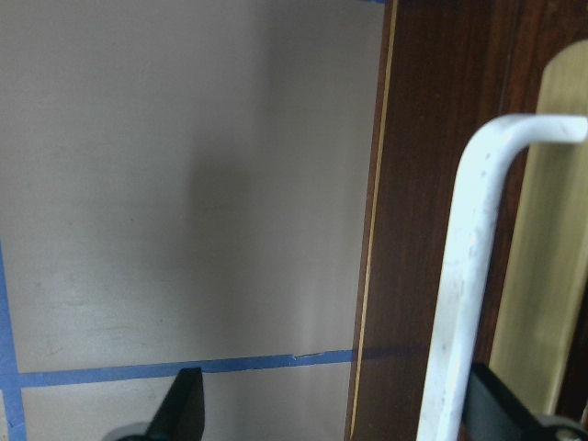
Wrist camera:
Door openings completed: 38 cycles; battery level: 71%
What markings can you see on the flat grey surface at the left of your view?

Blue tape-like lines run across it and meet near the lower left.

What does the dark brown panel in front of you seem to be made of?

Wood, or a wood-look material

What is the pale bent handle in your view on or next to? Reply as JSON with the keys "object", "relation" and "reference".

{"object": "pale bent handle", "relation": "next to", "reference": "brass-coloured plate"}

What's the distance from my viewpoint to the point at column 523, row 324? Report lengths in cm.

14.3 centimetres

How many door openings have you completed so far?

I have completed 38 door-opening cycles so far.

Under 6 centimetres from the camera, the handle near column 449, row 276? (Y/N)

N

